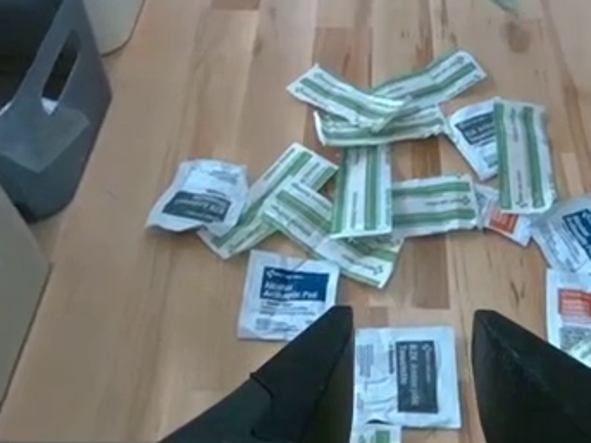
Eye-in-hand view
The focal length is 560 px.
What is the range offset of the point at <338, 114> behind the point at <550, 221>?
roughly 2.4 in
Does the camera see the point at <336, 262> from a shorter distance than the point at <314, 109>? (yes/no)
yes
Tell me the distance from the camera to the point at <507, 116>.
roughly 14.1 in
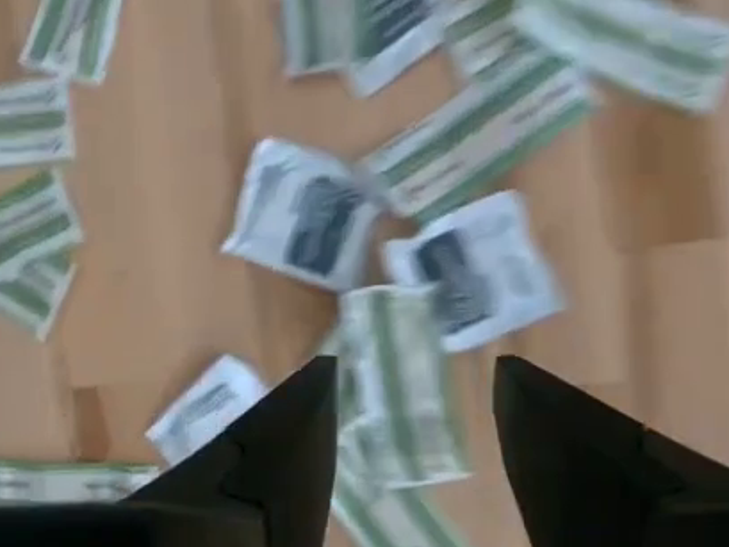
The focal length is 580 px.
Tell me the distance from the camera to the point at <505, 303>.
roughly 8.7 in
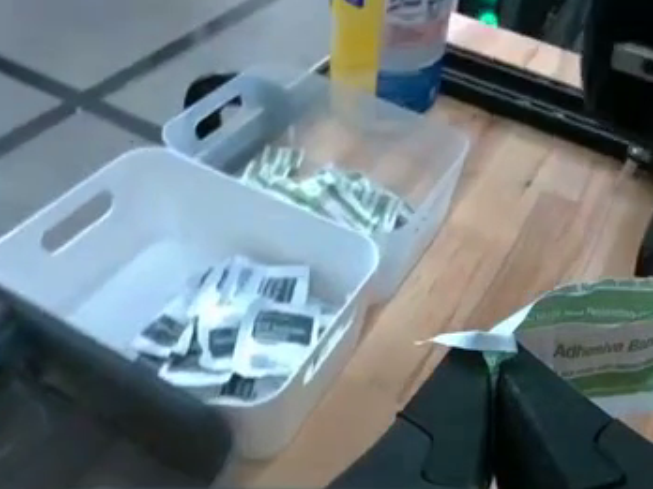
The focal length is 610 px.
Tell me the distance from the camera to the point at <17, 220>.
roughly 68.3 in
